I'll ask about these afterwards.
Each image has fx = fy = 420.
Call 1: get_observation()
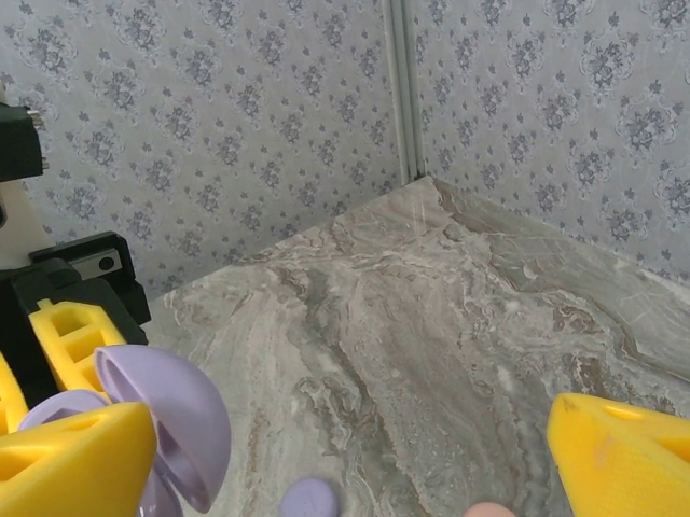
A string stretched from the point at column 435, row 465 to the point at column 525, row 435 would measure 8.6 cm.
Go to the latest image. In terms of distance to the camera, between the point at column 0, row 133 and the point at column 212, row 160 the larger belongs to the point at column 212, row 160.
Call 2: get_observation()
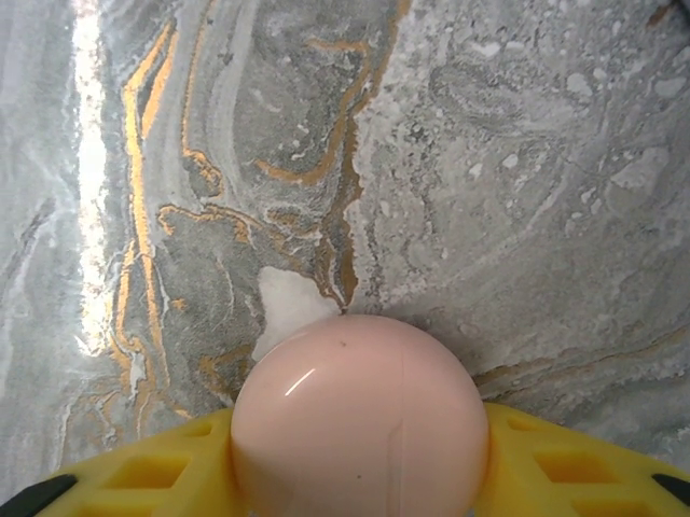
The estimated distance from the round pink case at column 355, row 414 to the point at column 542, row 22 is 7.7 cm.
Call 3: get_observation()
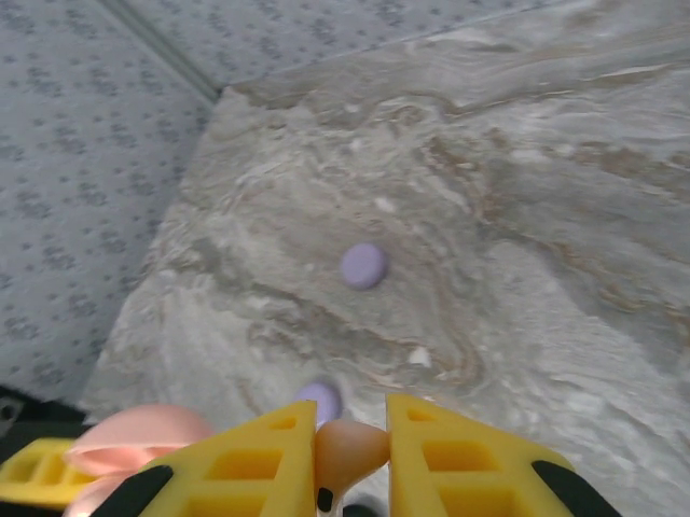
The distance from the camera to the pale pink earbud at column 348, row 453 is 8.5 cm.
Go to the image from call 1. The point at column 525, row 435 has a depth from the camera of 38.1 cm.
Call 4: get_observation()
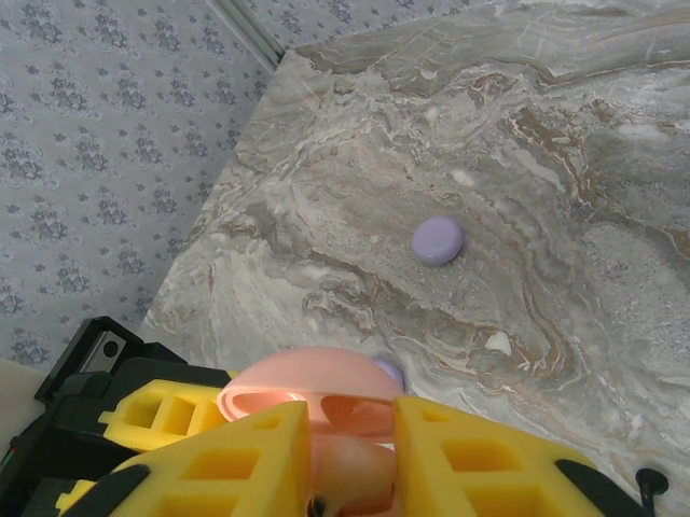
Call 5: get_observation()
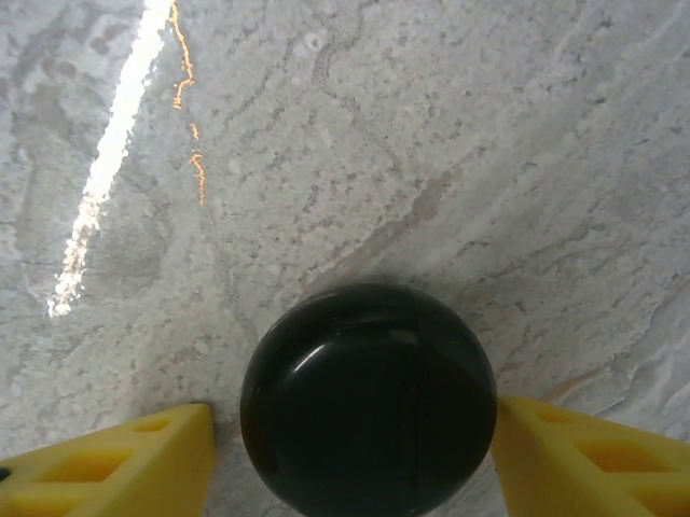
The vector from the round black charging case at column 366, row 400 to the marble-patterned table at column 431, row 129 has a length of 5.3 cm.
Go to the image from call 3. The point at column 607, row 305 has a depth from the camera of 32.0 cm.
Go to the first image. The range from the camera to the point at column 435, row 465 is 37.5 cm.
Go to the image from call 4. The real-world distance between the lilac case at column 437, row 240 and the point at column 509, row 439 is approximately 34.0 cm.
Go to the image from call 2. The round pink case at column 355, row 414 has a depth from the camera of 7.0 cm.
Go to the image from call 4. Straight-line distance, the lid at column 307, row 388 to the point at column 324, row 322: 36.7 cm.
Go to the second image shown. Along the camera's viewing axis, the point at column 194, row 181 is 8.3 cm out.
